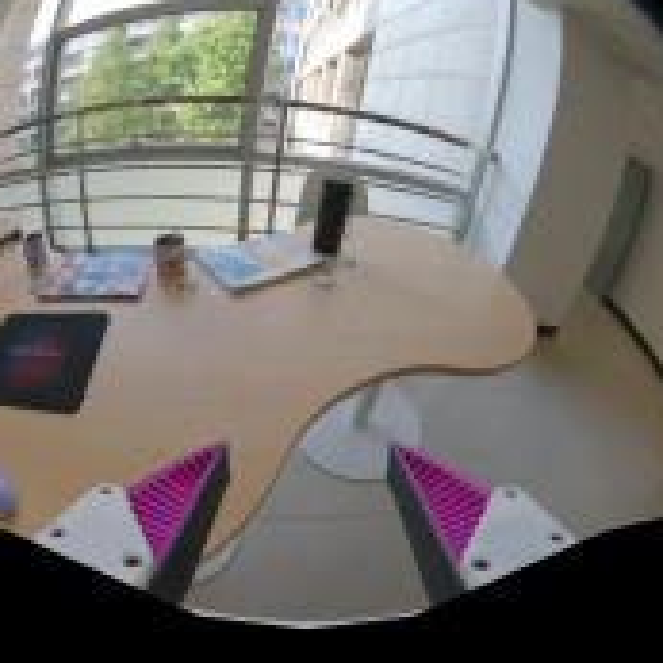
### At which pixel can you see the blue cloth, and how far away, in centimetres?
I'd need a view that shows the blue cloth, and this one doesn't.

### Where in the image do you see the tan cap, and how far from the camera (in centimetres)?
No tan cap in view, so I can't say.

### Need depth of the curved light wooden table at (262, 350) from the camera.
approx. 58.6 cm

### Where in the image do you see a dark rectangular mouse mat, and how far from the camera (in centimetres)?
(40, 362), 42.6 cm

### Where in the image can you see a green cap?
I can't answer that: there isn't a green cap in the photo.

